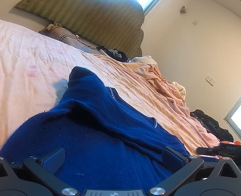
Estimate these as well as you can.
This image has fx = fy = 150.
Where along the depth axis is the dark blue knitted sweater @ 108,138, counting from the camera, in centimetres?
About 21 cm from the camera.
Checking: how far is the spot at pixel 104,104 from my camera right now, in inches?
Close to 9 in.
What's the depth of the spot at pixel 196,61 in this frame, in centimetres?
224 cm, roughly.
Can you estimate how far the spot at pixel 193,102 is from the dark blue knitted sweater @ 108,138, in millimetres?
About 2320 mm.
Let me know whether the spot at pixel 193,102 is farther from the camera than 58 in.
yes
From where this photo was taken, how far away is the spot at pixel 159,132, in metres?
Maybe 0.39 m.
